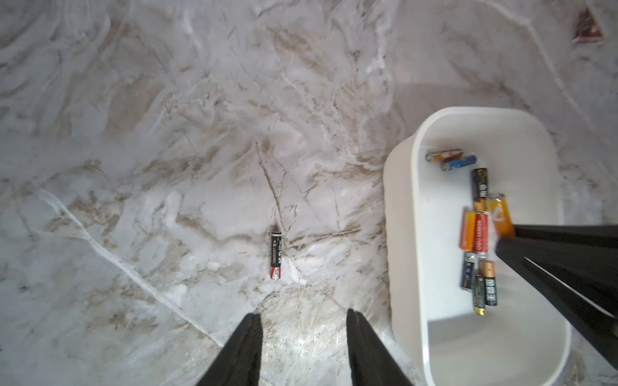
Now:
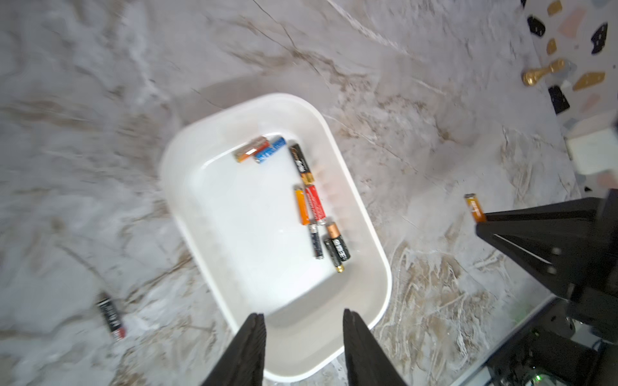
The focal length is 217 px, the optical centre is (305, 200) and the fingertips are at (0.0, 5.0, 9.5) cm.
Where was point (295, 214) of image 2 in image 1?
[457, 235]
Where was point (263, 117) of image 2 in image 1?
[488, 128]
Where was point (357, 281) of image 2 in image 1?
[494, 335]
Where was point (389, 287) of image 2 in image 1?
[560, 368]
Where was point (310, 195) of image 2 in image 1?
[481, 223]
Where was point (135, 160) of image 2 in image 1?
[346, 118]
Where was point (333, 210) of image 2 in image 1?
[495, 248]
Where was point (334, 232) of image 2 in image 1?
[490, 271]
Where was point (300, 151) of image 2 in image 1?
[487, 176]
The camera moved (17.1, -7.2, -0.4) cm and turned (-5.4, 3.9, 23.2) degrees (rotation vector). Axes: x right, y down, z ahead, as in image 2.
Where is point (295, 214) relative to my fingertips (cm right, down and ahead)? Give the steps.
Same point in image 1: (457, 235)
Lens distortion: small
Corrected for the turn = (457, 235) rotated by (5.4, -3.9, -23.2) degrees = (434, 157)
Parallax in x = 434 - 295 = 139 px
Pixels from centre = 434 - 305 = 129 px
Depth = (focal length · move right - pixels from centre · move ahead) / parallax = (217 · 17.1 - 129 · (-0.4)) / 139 = (3710.7 - (-51.6)) / 139 = 3762.3 / 139 = 27.1 cm
Right of the camera ≈ -1.3 cm
Down from the camera ≈ 1.6 cm
From the fingertips = (right, down, depth) - fingertips = (-1.3, 1.6, 27.1) - (0.0, 5.0, 9.5) = (-1.3, -3.4, 17.6) cm
Between the fingers? no
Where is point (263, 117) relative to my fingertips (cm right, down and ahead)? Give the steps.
Same point in image 1: (488, 128)
Lens distortion: small
Corrected for the turn = (488, 128) rotated by (5.4, -3.9, -23.2) degrees = (427, 44)
Parallax in x = 427 - 263 = 164 px
Pixels from centre = 427 - 305 = 122 px
Depth = (focal length · move right - pixels from centre · move ahead) / parallax = (217 · 17.1 - 122 · (-0.4)) / 164 = (3710.7 - (-48.8)) / 164 = 3759.5 / 164 = 22.9 cm
Right of the camera ≈ -4.4 cm
Down from the camera ≈ -8.2 cm
From the fingertips = (right, down, depth) - fingertips = (-4.4, -8.2, 22.9) - (0.0, 5.0, 9.5) = (-4.4, -13.2, 13.4) cm
Between the fingers? no
